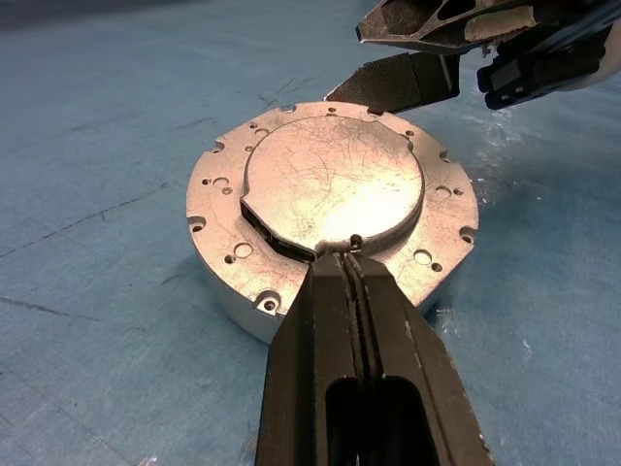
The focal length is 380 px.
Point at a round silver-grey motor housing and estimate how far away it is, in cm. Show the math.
Pixel: (309, 182)
Opposite edges: (193, 240), (469, 186)
Apparent size = sqrt((469 - 193)^2 + (240 - 186)^2) = 281 px
Actual size: about 9.4 cm
Depth = focal length * actual size / apparent size = 380 * 9.4 / 281 = 12.7 cm
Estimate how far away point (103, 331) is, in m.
0.12
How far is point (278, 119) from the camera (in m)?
0.15
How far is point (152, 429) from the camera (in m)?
0.10
